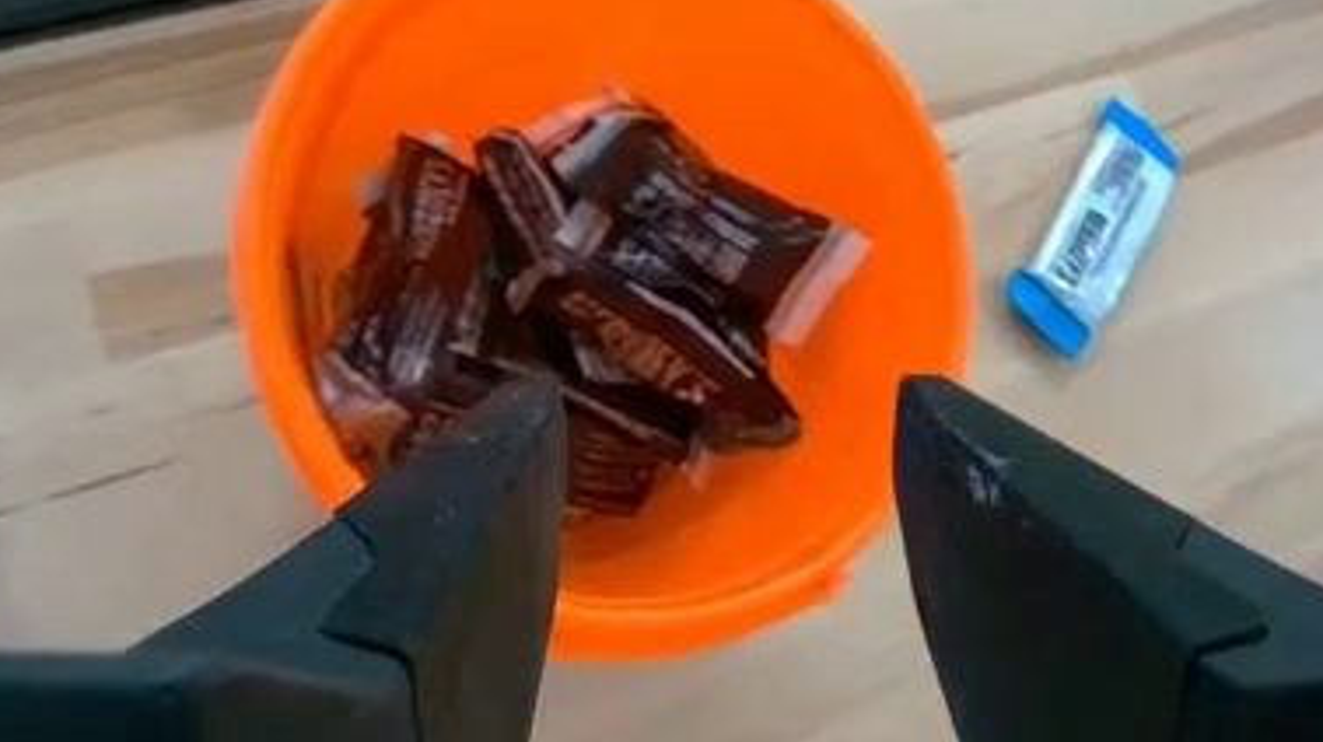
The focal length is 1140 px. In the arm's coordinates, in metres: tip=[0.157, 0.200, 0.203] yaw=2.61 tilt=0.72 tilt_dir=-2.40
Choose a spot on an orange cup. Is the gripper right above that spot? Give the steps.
Orange cup: pixel (299, 155)
Where the gripper would land: (483, 562)
Offset right in the picture ≈ -0.052 m
Offset up in the picture ≈ 0.073 m
Picture right, in the arm's axes = (cos(yaw), sin(yaw)) = (cos(2.61), sin(2.61)) = (-0.862, 0.507)
Picture up, in the arm's axes = (-sin(yaw), cos(yaw)) = (-0.507, -0.862)
Move = offset right × picture right + offset up × picture up = -0.052 × (-0.862, 0.507) + 0.073 × (-0.507, -0.862) = (0.008, -0.089) m
New position = tip + move = (0.157, 0.200) + (0.008, -0.089) = (0.165, 0.111) m
Length of the move = √(0.008² + (-0.089)²) = 0.089 m
Lined up (within 0.02 m)? 0.089 ≥ 0.02, so no
